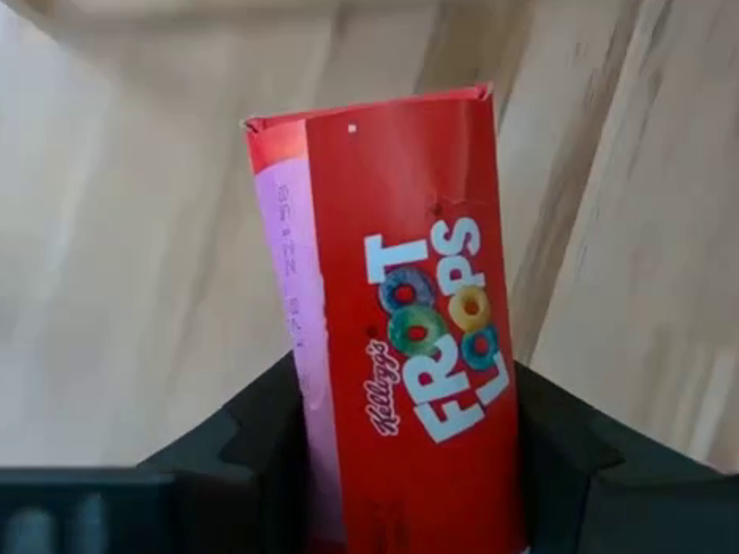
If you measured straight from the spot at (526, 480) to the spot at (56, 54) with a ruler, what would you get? About 27.2 centimetres apart.
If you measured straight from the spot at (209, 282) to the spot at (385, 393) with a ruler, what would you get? About 18.5 centimetres apart.
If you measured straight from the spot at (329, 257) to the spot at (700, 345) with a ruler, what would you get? About 23.0 centimetres apart.
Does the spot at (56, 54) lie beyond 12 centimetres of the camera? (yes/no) yes
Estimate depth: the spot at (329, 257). Roughly 6.8 centimetres from the viewpoint.
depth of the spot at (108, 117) About 23.7 centimetres from the camera.
